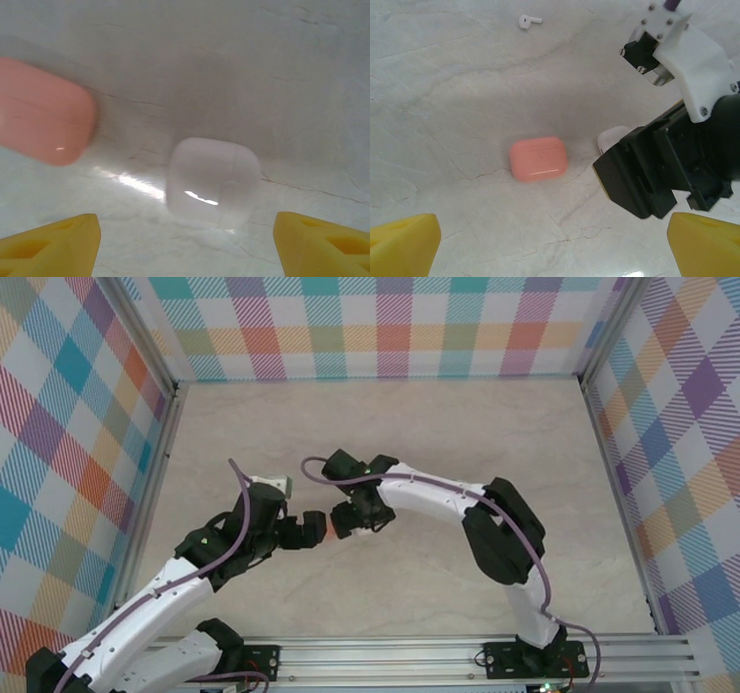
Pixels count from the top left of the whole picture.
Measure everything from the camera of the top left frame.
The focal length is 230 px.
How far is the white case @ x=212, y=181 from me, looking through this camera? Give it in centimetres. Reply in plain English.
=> The white case @ x=212, y=181 is at a depth of 12.7 centimetres.
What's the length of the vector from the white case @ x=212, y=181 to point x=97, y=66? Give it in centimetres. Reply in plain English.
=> The distance of the white case @ x=212, y=181 from point x=97, y=66 is about 8.7 centimetres.
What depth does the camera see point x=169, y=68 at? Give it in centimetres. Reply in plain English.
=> Seen from the camera, point x=169, y=68 lies at a depth of 11.5 centimetres.
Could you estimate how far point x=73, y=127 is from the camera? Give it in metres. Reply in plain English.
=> In this image, the depth of point x=73, y=127 is roughly 0.107 metres.
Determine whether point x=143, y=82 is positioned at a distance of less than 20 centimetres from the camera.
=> yep
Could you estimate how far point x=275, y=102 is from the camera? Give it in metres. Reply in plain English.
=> The range from the camera to point x=275, y=102 is 0.114 metres.
